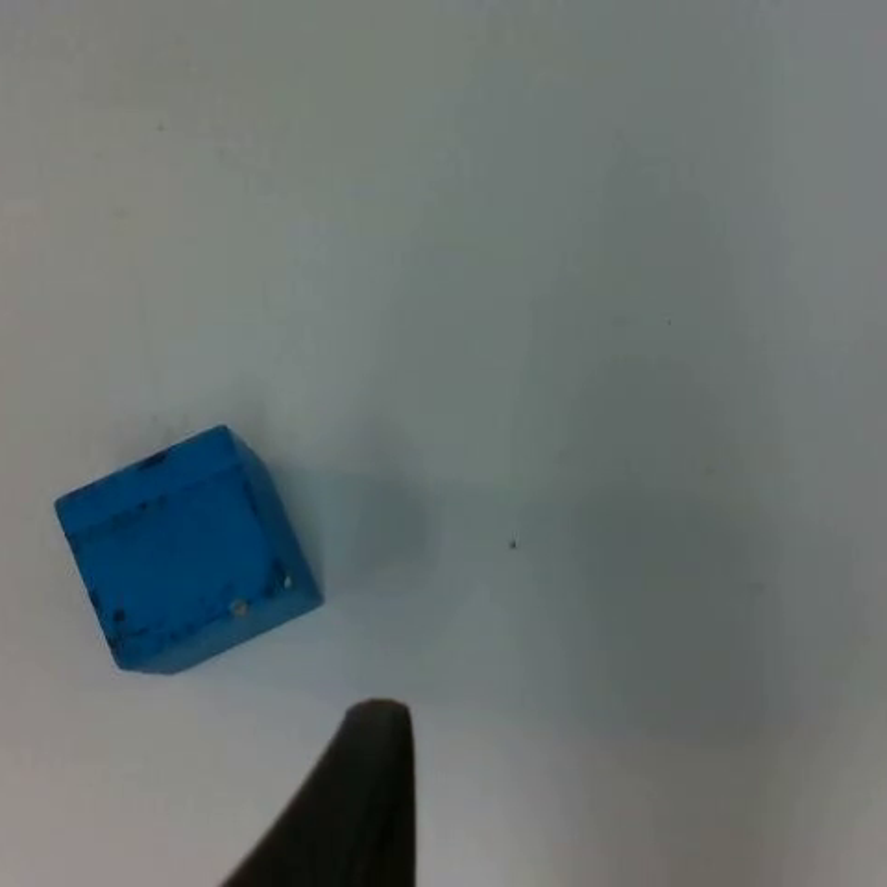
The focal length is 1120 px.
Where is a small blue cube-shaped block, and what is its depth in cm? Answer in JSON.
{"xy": [187, 549], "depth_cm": 29.8}
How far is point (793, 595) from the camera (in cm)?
33.7
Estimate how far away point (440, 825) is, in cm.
32.8
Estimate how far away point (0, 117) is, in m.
0.39
